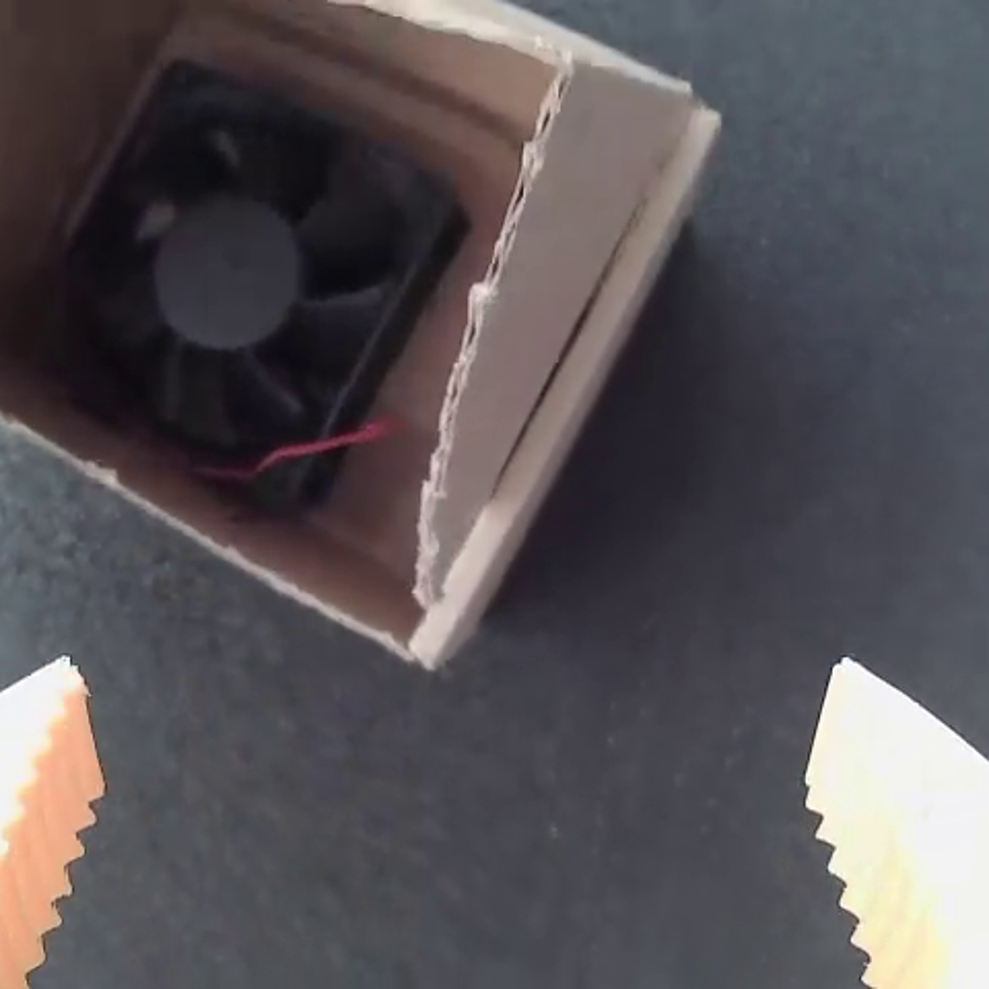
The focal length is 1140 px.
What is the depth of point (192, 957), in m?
0.33
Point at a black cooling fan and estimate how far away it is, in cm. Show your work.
Location: (258, 256)
Opposite edges: (163, 434), (328, 120)
Span in pixels = sqrt((328 - 163)**2 + (434 - 120)**2) = 355 px
Real span ~ 9.9 cm
Distance = focal length * real span / span in pixels = 1140 * 9.9 / 355 = 31.8 cm
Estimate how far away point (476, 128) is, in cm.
30.8
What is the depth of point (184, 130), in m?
0.30
